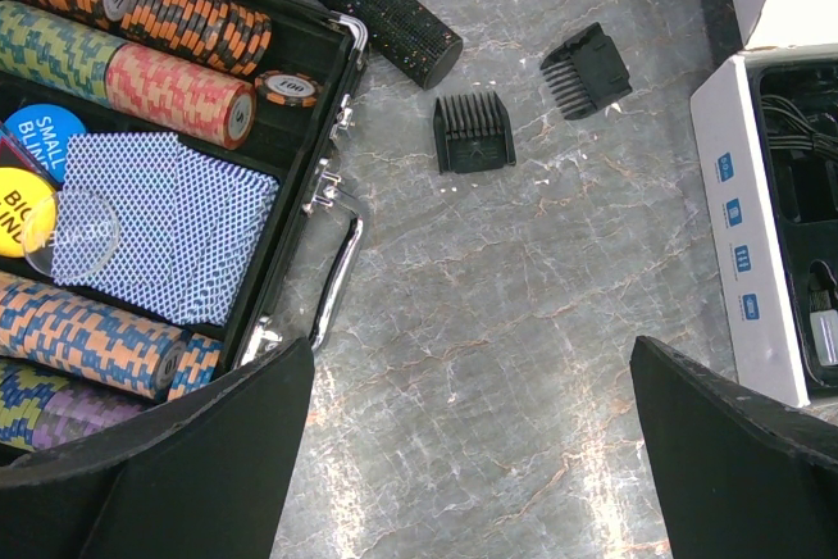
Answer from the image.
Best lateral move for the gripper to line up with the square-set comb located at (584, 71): right.
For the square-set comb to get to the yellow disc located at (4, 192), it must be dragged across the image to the left.
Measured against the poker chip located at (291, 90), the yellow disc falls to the left in the image.
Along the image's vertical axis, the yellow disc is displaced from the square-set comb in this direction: down.
